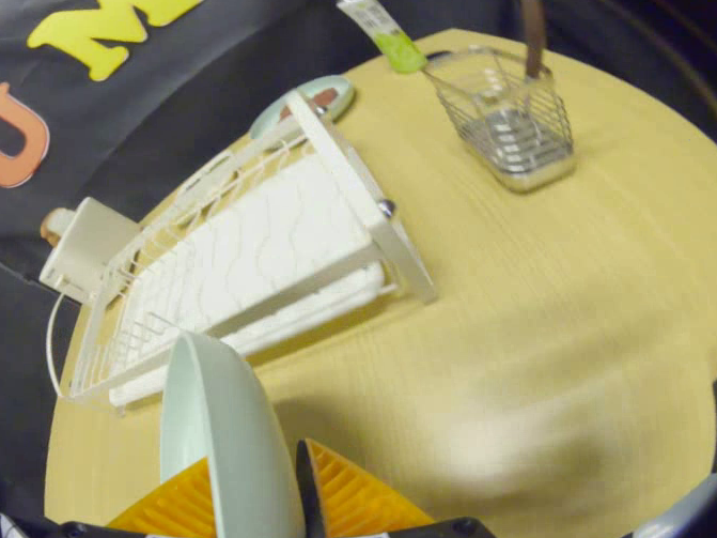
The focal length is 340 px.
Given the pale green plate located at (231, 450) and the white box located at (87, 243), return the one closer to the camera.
The pale green plate is in front.
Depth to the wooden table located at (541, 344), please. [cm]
Maybe 17.1 centimetres.
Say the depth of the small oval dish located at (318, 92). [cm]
53.8 centimetres, roughly.
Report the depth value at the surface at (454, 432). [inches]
The camera is 6.5 inches from the surface at (454, 432).
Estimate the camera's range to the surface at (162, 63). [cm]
52.9 centimetres or so.
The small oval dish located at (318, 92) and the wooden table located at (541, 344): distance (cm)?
That's roughly 56.9 centimetres.
